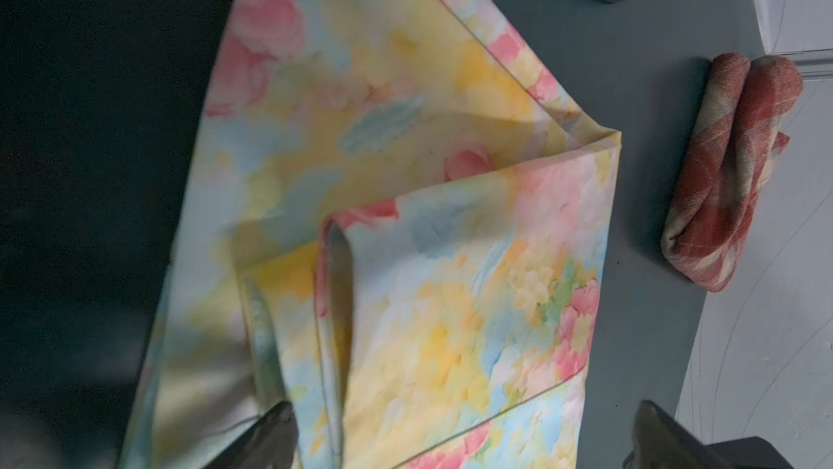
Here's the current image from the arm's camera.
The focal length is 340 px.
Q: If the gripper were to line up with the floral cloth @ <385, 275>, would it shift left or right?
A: Left
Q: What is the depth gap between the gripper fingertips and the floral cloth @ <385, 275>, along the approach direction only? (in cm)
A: 2.2 centimetres
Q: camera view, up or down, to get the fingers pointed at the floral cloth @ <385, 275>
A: Up
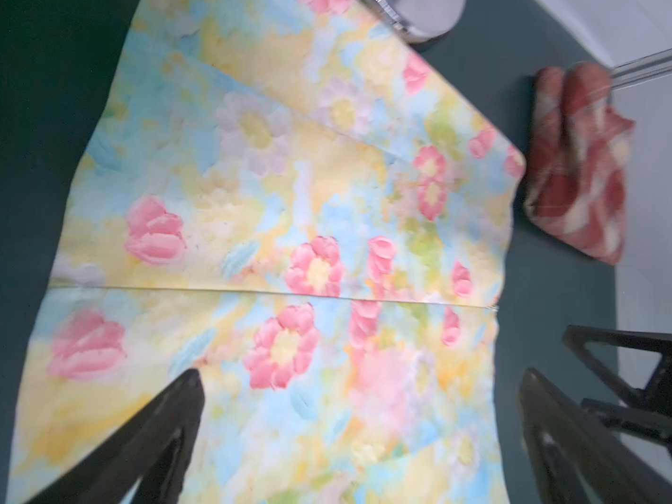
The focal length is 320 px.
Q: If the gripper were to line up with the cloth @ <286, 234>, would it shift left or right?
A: Left
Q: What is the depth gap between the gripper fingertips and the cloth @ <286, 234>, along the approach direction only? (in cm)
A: 12.2 centimetres
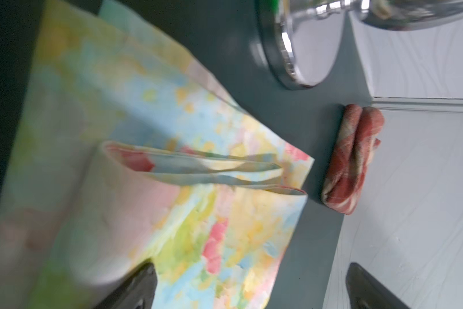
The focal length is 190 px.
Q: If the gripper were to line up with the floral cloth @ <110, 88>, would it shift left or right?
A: Left
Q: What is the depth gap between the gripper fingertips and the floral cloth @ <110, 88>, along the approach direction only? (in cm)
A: 2.8 centimetres
